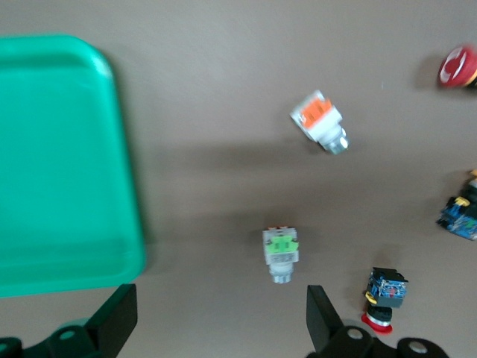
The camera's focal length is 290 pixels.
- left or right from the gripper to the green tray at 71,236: Left.
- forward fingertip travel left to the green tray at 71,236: 0.176 meters.
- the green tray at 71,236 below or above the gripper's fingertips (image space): Above.
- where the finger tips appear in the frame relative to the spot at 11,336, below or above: Above.
